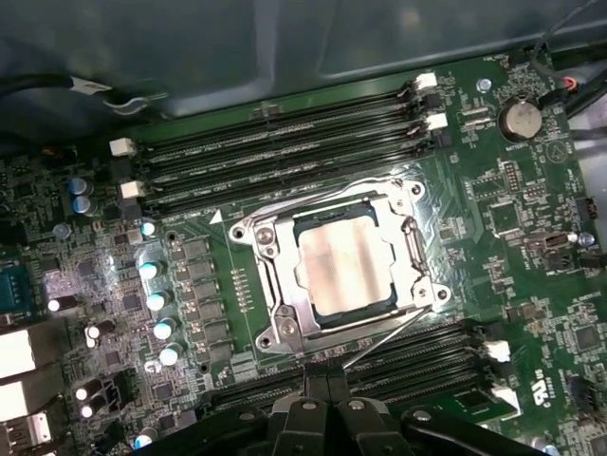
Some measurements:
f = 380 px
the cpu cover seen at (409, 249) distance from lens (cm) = 18.9
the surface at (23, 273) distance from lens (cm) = 17.6
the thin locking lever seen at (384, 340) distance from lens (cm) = 19.0
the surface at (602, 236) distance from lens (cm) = 22.0
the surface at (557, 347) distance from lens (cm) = 20.1
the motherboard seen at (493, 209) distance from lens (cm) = 20.0
